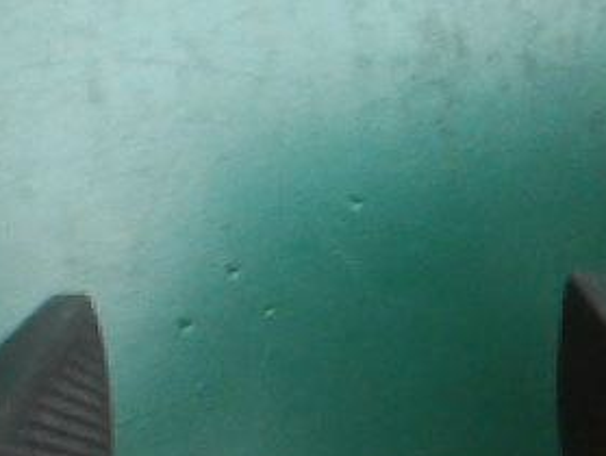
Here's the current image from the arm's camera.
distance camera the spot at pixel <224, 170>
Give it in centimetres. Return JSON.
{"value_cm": 22.9}
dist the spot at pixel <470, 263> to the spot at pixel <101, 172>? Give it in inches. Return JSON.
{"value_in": 3.3}
